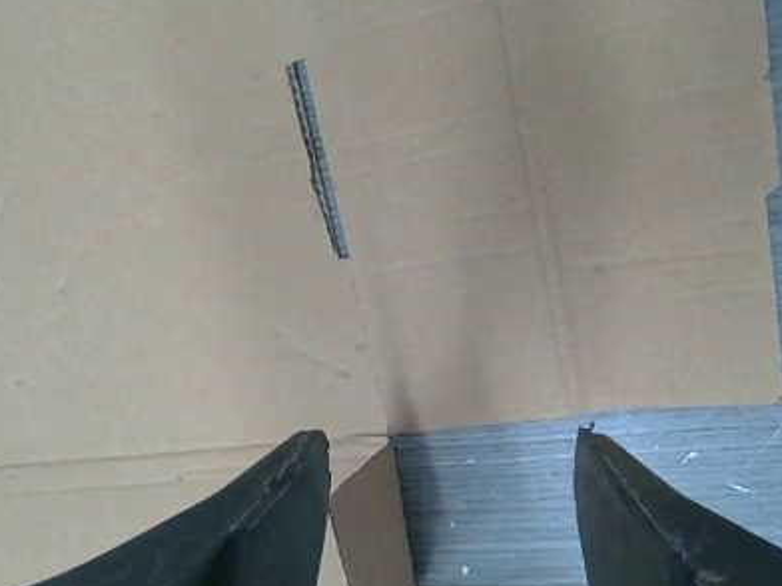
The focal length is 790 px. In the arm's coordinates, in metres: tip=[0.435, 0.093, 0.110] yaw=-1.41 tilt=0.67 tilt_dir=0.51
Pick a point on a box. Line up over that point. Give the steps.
Box: at (96, 295)
Going straight down, the gripper lands at: (530, 335)
Gap right in the image ≈ -0.153 m
Gap up in the image ≈ 0.006 m
Image right, in the arm's axes = (cos(yaw), sin(yaw)) = (cos(-1.41), sin(-1.41)) = (0.160, -0.987)
Image up, in the arm's axes = (-sin(yaw), cos(yaw)) = (0.987, 0.160)
Move = gap right × image right + gap up × image up = -0.153 × (0.160, -0.987) + 0.006 × (0.987, 0.160) = (-0.019, 0.152) m
New position = tip + move = (0.435, 0.093) + (-0.019, 0.152) = (0.416, 0.245) m
Length of the move = √((-0.019)² + 0.152²) = 0.153 m
Lined up before moving (within 0.02 m)? 0.153 ≥ 0.02, so no
